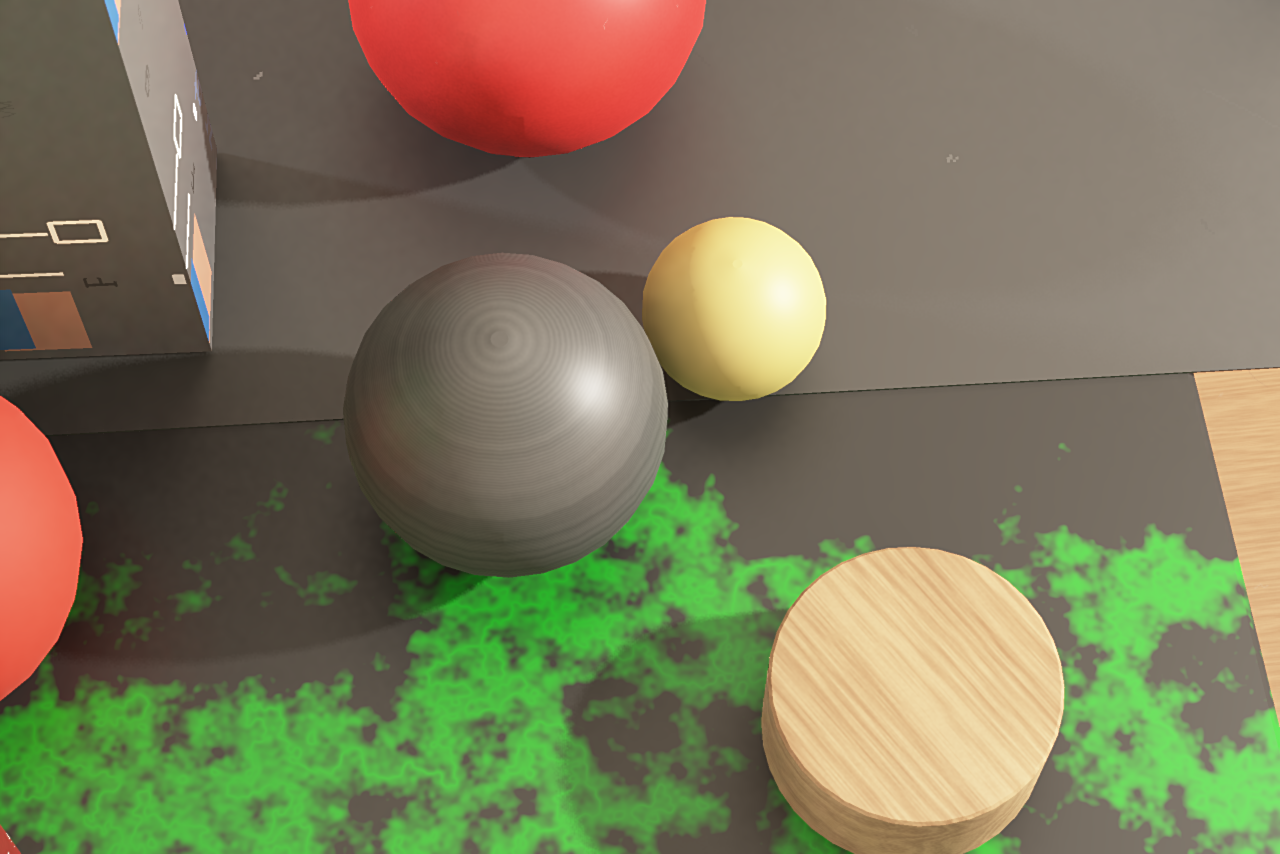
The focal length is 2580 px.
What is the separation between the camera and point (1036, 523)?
559 millimetres

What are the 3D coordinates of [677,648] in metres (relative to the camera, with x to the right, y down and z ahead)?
(0.008, 0.047, 0.545)

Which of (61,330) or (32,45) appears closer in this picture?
(32,45)

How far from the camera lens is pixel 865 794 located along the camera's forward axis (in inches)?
19.81

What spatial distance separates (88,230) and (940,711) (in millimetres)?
198

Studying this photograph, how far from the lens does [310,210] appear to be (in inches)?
23.27

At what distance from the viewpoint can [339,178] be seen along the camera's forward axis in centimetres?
59.5

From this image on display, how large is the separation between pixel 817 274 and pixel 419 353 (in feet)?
0.317

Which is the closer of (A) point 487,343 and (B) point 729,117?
(A) point 487,343

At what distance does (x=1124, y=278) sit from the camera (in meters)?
0.585

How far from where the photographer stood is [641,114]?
0.574 metres

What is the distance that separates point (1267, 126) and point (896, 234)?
0.093m

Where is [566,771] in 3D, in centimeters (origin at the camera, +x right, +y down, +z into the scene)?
(-1.5, 7.1, 53.3)

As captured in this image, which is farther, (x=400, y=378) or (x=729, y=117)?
(x=729, y=117)

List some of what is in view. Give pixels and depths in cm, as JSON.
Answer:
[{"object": "cylinder", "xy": [910, 703], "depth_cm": 51.2}]

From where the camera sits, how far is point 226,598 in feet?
1.803

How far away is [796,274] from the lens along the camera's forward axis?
1.785 ft

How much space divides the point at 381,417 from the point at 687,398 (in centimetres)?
8.8
